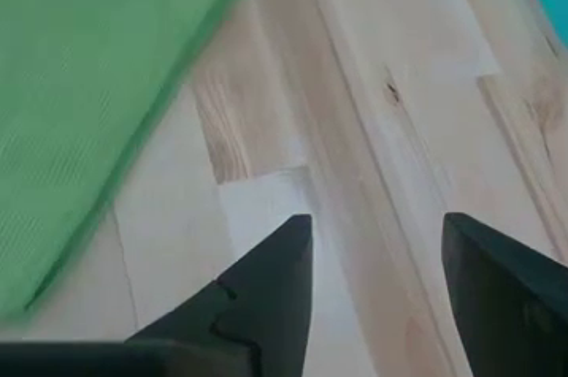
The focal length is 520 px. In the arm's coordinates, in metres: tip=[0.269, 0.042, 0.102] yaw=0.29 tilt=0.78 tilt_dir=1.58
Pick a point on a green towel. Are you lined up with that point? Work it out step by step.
Green towel: pixel (26, 0)
Going straight down, the gripper lands at: (278, 291)
Offset right in the picture: about -0.123 m
Offset up in the picture: about 0.126 m
Picture right, in the arm's axes = (cos(yaw), sin(yaw)) = (cos(0.29), sin(0.29)) = (0.958, 0.286)
Picture up, in the arm's axes = (-sin(yaw), cos(yaw)) = (-0.286, 0.958)
Move = offset right * picture right + offset up * picture up = -0.123 * (0.958, 0.286) + 0.126 * (-0.286, 0.958) = (-0.154, 0.086) m
New position = tip + move = (0.269, 0.042) + (-0.154, 0.086) = (0.115, 0.128) m
Distance to move = sqrt((-0.154)^2 + 0.086^2) = 0.176 m
Lined up (within 0.02 m)? 0.176 >= 0.02, so no
